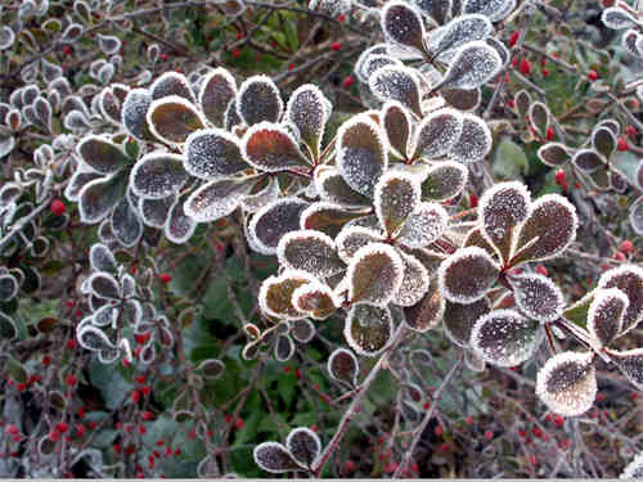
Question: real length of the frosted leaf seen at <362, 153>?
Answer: Approximately 0.024 metres.

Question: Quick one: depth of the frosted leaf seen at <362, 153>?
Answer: Approximately 0.233 metres.

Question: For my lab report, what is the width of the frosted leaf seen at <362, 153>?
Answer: Best guess: 0.015 metres.

